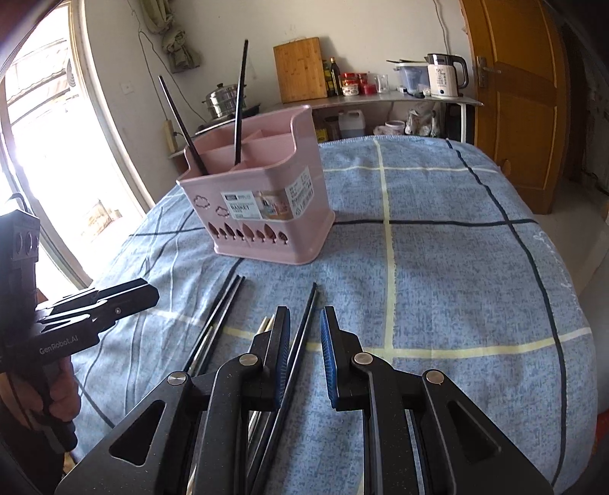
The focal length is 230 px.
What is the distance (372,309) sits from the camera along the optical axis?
0.179 meters

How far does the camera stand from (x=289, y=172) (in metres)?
0.182

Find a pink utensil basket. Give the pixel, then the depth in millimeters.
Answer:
(262, 213), 211 millimeters

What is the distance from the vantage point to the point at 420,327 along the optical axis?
15.6 cm

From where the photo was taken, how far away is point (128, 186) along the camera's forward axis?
1.078 meters

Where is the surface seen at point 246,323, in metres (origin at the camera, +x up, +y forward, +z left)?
(-0.061, 0.200, 0.051)

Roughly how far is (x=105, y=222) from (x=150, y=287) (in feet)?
13.682

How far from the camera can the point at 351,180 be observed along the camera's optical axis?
0.344 m

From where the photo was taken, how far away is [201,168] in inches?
9.82

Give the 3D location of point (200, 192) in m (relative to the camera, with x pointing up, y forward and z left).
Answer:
(0.066, 0.221, 0.106)

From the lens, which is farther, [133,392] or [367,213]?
[367,213]

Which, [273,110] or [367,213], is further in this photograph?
[273,110]

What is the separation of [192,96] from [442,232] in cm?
186.1

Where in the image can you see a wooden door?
[521, 95]

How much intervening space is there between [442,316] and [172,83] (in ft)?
6.116

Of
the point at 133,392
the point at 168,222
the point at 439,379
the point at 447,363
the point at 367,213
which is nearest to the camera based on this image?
the point at 439,379

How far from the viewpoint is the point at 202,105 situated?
4.552ft

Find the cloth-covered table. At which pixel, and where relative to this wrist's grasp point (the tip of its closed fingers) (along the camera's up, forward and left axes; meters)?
[437, 267], offset (0.026, 0.060, -0.122)

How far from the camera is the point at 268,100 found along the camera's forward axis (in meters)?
1.342

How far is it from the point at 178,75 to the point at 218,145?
164.4 cm
